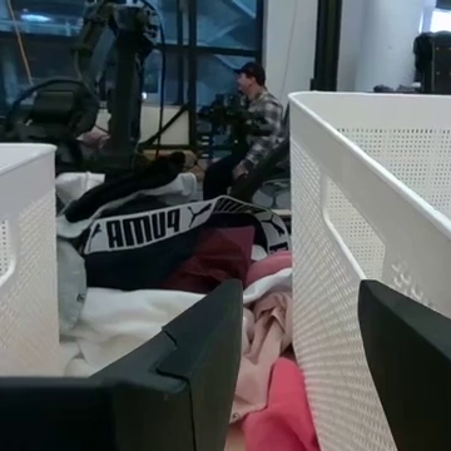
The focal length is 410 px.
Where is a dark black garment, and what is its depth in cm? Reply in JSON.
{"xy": [158, 174], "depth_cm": 49.6}
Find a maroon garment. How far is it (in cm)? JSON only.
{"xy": [219, 262], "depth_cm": 41.3}
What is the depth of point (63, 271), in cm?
36.4
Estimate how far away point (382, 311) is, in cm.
8.8
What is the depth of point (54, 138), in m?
0.509
